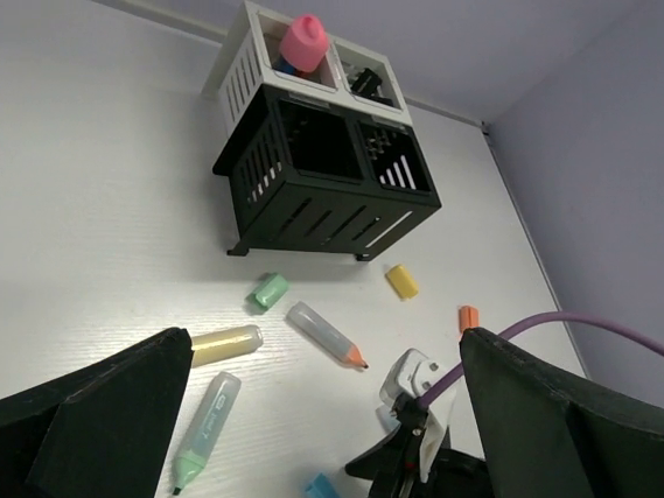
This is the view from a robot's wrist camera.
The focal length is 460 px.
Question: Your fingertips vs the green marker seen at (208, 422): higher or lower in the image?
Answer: The fingertips are higher in the image.

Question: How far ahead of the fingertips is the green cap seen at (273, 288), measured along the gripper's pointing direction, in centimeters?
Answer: Roughly 20.1 cm ahead of the tips.

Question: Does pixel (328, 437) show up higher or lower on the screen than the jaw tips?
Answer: In the image, pixel (328, 437) appears lower than the jaw tips.

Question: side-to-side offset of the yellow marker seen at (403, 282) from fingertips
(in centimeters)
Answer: Estimate: 8.1 cm right.

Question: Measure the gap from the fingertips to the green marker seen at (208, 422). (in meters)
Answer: It measures 0.257 m.

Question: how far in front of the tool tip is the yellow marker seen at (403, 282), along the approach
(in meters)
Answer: Close to 0.277 m.

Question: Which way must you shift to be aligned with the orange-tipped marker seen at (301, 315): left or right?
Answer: Looks like left.

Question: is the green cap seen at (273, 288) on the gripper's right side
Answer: No.

